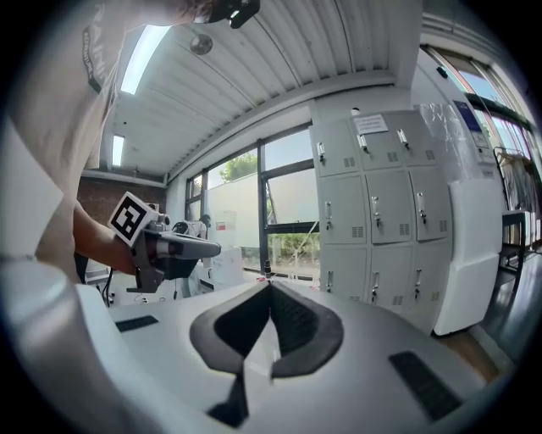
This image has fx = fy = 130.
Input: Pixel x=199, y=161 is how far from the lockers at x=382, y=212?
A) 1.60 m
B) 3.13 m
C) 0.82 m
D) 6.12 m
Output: B
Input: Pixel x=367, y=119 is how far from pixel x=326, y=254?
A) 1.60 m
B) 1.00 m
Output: B
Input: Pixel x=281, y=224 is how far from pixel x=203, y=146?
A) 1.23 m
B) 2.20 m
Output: B
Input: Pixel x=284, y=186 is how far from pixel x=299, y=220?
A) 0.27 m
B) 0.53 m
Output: B
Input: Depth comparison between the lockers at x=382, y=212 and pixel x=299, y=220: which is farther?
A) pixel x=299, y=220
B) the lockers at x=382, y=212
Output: A
